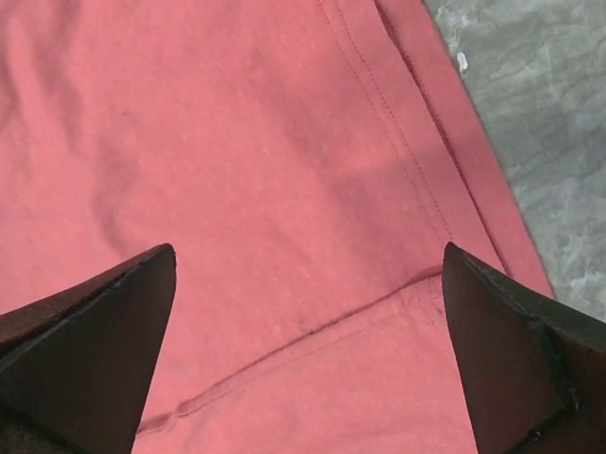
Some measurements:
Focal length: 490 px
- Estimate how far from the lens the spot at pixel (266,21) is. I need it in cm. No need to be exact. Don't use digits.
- twenty-one centimetres
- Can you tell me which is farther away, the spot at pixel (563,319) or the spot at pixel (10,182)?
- the spot at pixel (10,182)
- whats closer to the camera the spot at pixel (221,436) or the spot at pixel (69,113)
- the spot at pixel (69,113)
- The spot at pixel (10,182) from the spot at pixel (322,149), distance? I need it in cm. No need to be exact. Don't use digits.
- nineteen centimetres
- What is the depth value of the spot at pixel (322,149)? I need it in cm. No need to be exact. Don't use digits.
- twenty-two centimetres
